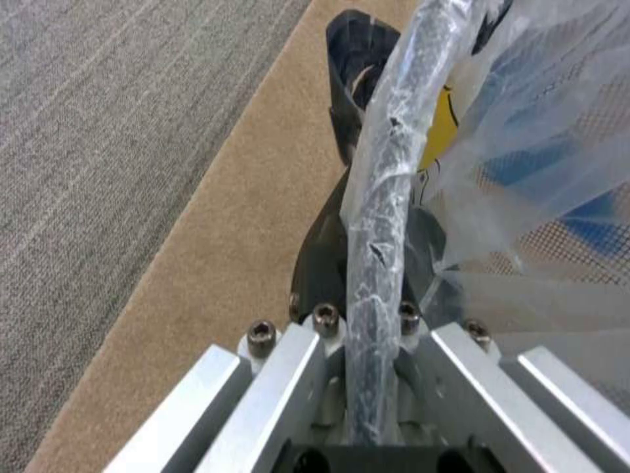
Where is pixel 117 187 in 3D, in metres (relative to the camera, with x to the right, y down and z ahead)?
(-0.278, -0.054, 0.449)

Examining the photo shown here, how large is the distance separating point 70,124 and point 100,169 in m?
0.080

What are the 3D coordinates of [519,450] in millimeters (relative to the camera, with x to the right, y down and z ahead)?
(41, 32, 62)

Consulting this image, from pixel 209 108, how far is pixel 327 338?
19.76 inches

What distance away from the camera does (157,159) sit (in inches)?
18.77

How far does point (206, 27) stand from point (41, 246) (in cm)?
39.5

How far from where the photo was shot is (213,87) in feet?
1.802

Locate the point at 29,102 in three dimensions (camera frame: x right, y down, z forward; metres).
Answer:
(-0.425, -0.153, 0.470)

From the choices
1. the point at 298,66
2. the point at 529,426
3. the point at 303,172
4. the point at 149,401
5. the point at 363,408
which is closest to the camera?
the point at 529,426

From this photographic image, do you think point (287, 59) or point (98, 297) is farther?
point (287, 59)

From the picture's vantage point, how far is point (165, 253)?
42.5 cm

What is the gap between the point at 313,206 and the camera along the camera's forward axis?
0.506m

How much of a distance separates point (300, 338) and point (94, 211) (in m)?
0.453

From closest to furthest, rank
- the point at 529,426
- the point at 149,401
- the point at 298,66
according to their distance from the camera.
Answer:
the point at 529,426
the point at 149,401
the point at 298,66

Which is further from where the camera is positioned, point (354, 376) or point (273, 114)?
point (273, 114)

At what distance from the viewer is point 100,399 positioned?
0.352 m

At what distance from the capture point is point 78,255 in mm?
406

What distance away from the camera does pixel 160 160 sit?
1.565 ft

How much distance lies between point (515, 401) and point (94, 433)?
412 millimetres

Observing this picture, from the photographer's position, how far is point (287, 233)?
0.478m

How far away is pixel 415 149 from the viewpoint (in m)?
0.097

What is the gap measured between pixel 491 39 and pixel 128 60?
57.7 centimetres

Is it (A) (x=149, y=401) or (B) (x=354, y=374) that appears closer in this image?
(B) (x=354, y=374)
